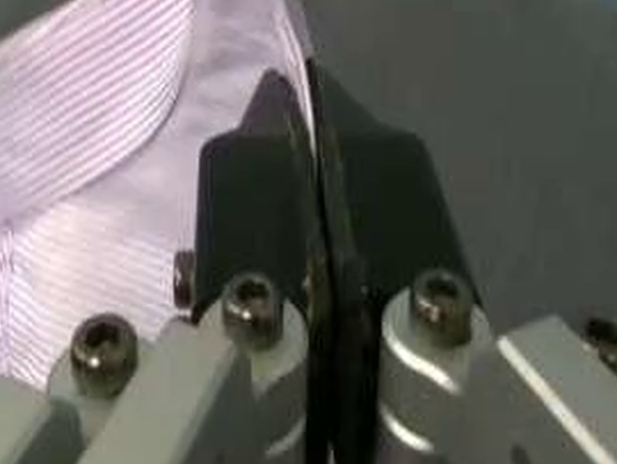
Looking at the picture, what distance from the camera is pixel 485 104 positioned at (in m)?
0.375

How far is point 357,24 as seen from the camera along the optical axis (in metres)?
0.402

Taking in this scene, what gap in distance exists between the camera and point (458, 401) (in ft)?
0.291

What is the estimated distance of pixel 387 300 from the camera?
9.7cm

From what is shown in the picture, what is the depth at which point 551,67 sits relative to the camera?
1.270ft

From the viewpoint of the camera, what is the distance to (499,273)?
1.063 feet

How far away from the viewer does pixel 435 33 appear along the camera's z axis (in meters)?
0.401

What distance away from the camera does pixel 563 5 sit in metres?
0.392
